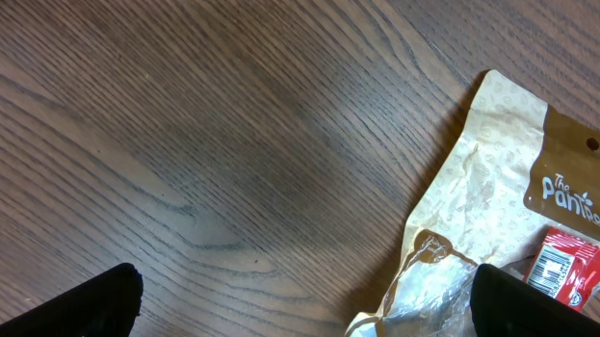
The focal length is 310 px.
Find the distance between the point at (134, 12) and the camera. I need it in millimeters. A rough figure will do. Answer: 168 mm, roughly.
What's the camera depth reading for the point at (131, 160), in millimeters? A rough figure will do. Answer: It's 186 mm away.
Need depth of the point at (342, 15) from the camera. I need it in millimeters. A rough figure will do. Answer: 170 mm or so.
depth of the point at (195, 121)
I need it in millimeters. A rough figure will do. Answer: It's about 181 mm away.
